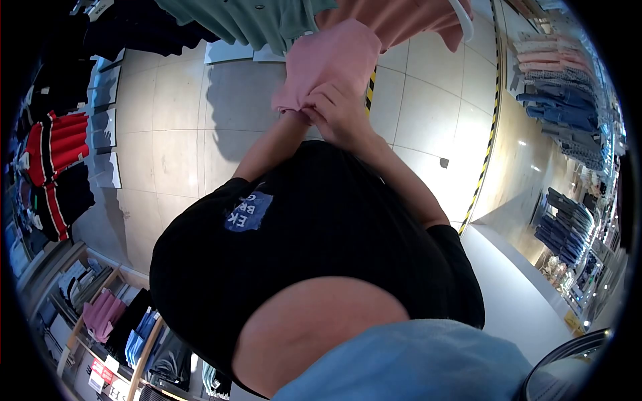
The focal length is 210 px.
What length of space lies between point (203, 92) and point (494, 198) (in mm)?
2718

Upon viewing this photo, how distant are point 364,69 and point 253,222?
14.64 inches

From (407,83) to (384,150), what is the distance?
132.0 centimetres

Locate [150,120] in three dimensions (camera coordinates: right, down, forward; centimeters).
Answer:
(-135.4, -66.4, 112.4)

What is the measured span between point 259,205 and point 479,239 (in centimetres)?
151.0

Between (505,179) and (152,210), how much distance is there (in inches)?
136.81

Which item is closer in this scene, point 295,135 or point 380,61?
point 295,135

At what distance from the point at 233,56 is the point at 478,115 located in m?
2.129

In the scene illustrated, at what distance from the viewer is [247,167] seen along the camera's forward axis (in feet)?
1.218

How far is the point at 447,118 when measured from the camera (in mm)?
1327

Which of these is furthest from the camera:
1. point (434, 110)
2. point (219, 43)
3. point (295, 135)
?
point (434, 110)

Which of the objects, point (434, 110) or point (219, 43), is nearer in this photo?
point (219, 43)

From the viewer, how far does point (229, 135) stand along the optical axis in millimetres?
1288

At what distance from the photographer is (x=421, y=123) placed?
1337 millimetres

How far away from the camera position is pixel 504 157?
1.373 meters

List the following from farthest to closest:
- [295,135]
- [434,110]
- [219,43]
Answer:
[434,110]
[219,43]
[295,135]

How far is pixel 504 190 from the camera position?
58.35 inches

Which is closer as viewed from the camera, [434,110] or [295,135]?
[295,135]

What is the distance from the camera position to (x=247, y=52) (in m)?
1.051

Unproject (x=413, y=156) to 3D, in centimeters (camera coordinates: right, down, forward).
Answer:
(71.2, -35.7, 141.0)

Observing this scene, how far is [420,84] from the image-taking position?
124.5 centimetres

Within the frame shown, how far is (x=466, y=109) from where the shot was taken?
1338 millimetres

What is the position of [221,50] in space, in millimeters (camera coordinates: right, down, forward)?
(-679, -1064, 1009)
